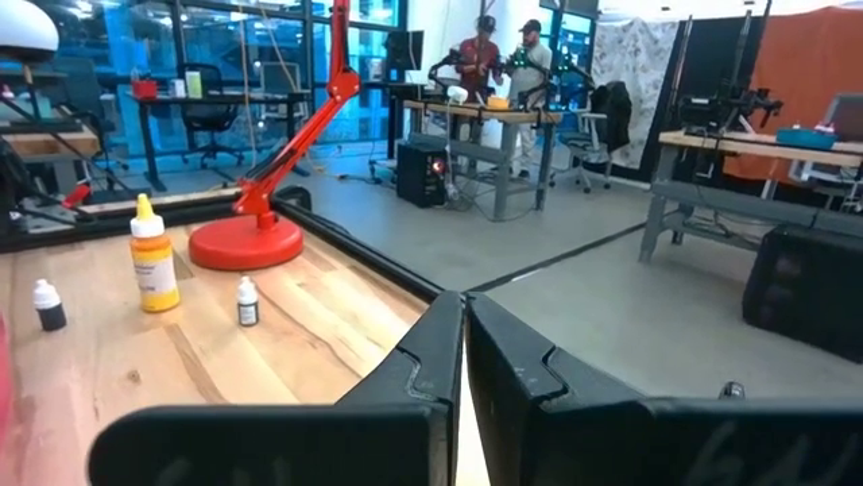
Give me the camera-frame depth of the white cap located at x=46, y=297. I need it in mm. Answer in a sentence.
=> From the viewpoint of this photo, the white cap located at x=46, y=297 is 401 mm away.
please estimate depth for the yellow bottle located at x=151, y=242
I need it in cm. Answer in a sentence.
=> The depth of the yellow bottle located at x=151, y=242 is 42.7 cm.
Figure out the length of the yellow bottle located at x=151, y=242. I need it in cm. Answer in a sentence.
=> Measured along its longest side, the yellow bottle located at x=151, y=242 is about 12.0 cm.
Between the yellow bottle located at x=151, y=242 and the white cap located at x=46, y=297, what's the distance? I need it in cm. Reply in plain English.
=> Straight-line distance, the yellow bottle located at x=151, y=242 to the white cap located at x=46, y=297: 9.9 cm.
